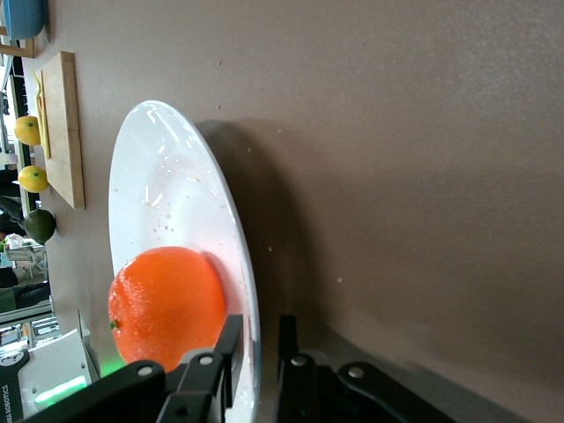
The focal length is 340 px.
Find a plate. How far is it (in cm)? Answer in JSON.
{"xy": [169, 196], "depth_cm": 25.9}
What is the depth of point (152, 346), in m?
0.182
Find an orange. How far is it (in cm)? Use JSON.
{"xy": [165, 300], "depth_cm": 18.5}
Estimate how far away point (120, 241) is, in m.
0.299
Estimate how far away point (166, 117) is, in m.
0.193
